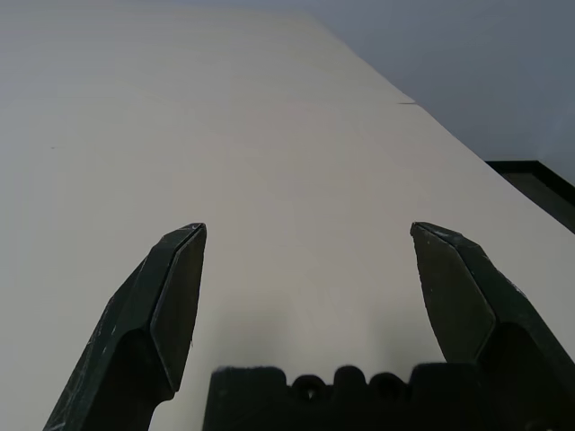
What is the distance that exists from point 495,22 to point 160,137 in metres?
1.393

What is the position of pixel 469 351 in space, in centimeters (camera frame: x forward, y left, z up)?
(8.2, -4.4, -3.2)

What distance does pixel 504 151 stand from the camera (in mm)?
1689

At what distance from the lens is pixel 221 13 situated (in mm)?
821

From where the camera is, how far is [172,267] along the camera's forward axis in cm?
8.9

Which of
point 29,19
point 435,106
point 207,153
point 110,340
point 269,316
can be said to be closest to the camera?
point 110,340

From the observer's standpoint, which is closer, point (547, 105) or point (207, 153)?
point (207, 153)

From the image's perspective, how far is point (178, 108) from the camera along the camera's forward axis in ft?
1.235

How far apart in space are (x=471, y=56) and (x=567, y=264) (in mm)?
1344

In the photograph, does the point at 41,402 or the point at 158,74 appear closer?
the point at 41,402

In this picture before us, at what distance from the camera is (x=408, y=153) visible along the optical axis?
0.336 meters

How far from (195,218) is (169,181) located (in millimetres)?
50

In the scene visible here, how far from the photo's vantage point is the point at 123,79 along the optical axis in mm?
432

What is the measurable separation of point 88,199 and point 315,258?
6.32 inches

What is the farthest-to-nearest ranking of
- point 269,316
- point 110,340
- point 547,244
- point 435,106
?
point 435,106 → point 547,244 → point 269,316 → point 110,340

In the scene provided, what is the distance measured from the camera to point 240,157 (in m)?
0.305

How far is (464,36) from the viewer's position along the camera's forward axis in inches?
48.78

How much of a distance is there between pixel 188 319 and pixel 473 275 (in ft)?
0.247

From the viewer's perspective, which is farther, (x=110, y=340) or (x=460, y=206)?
(x=460, y=206)

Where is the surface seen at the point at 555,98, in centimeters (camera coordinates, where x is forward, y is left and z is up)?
(153.9, -120.0, 51.2)

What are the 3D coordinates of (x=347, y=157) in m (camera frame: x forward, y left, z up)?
(0.322, -0.059, 0.052)

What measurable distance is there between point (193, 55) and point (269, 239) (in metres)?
0.428

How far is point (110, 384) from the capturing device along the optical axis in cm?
6.5
